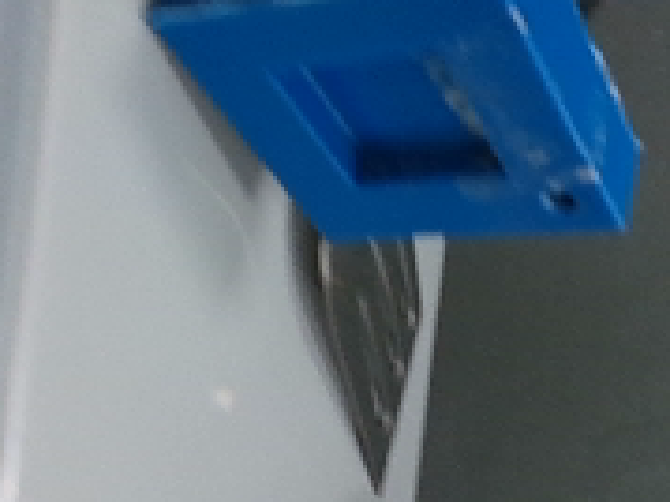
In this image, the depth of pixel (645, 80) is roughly 41 cm.
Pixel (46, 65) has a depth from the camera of 11 cm.
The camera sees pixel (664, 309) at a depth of 40 cm.
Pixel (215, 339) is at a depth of 15 cm.
